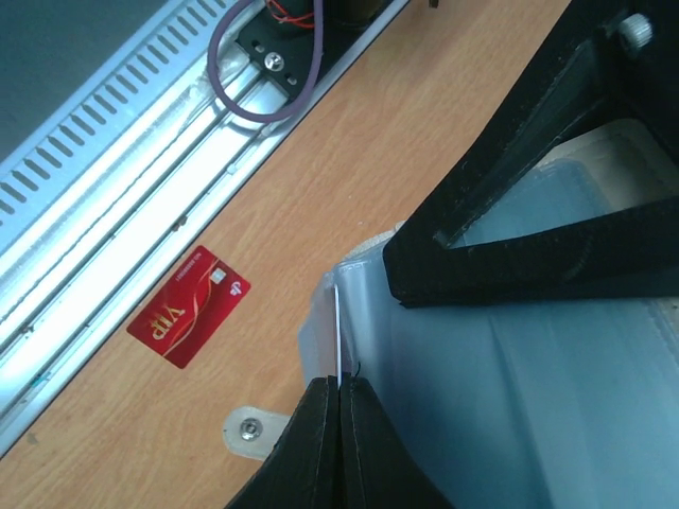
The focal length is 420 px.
how long the red card in real life
[mm] Leave out the unit.
Answer: 84
Determine the physical width of the red card. [mm] Leave out the unit.
Answer: 53
